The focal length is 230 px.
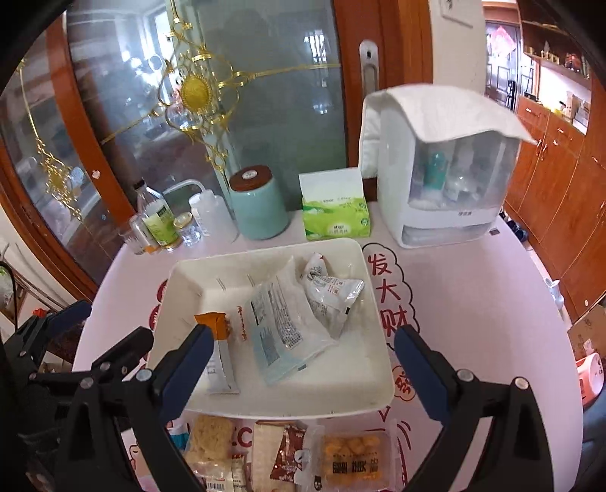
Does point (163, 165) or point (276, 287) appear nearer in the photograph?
point (276, 287)

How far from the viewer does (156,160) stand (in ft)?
1.44

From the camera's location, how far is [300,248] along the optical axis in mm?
352

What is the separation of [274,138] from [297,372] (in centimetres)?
45.0

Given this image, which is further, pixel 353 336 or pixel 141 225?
pixel 141 225

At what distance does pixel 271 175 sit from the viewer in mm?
425

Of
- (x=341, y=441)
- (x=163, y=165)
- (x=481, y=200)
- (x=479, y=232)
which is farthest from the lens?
(x=163, y=165)

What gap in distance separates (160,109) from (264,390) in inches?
22.37

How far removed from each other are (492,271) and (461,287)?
0.10 m

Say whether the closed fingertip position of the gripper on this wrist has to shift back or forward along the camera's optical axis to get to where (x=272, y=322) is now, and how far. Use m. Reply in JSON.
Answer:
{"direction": "forward", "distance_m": 0.176}

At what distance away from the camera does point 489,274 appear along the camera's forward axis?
353 millimetres

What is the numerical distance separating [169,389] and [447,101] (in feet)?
1.30

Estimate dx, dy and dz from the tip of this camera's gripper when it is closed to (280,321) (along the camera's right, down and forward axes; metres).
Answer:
(-0.032, 0.043, 0.165)

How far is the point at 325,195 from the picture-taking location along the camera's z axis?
442 millimetres

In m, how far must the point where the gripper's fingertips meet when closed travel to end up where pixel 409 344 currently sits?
0.06

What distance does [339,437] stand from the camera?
214 millimetres

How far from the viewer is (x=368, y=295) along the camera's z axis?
0.963ft

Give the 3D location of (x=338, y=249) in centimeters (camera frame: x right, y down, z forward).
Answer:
(5.2, -1.7, 35.0)

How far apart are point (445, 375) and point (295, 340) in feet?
0.74

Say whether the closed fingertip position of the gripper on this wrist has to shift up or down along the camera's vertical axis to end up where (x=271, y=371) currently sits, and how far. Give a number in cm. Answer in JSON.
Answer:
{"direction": "down", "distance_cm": 11.5}

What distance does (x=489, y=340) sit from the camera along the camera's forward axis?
27.6cm

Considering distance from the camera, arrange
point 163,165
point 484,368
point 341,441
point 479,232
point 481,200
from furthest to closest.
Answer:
point 163,165 > point 479,232 > point 481,200 > point 484,368 > point 341,441

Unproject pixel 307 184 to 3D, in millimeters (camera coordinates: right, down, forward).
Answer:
(8, -151, 443)

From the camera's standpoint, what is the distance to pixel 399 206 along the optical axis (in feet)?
1.18

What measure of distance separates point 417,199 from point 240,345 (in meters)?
0.37

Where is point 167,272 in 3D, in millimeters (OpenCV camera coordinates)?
(-318, 27, 474)

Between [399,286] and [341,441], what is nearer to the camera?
[341,441]
